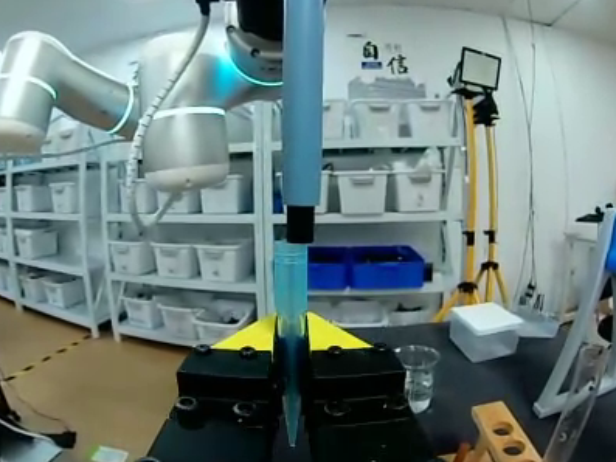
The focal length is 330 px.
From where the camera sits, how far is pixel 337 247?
237.3 centimetres

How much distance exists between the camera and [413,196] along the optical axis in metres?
1.726

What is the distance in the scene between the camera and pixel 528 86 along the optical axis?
2098mm

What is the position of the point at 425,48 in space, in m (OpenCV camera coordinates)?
(0.950, -1.405, 2.169)

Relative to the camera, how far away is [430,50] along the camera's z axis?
7.108ft

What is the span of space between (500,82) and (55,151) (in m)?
3.647

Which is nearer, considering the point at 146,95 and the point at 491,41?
the point at 146,95

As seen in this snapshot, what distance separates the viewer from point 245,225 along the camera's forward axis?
2360 millimetres

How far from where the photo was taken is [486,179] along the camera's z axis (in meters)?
2.182

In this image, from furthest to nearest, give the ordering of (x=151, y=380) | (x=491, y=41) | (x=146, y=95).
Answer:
1. (x=491, y=41)
2. (x=151, y=380)
3. (x=146, y=95)

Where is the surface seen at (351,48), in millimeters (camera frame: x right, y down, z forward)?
(349, -1392, 2229)

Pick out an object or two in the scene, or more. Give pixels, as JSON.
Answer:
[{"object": "glass beaker", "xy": [418, 374]}]

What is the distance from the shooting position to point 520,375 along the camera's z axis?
0.414 meters

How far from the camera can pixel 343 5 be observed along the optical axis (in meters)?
2.199

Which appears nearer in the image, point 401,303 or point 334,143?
point 334,143

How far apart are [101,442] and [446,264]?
7.585ft

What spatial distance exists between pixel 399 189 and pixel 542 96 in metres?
1.800

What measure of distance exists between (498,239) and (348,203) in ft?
4.505
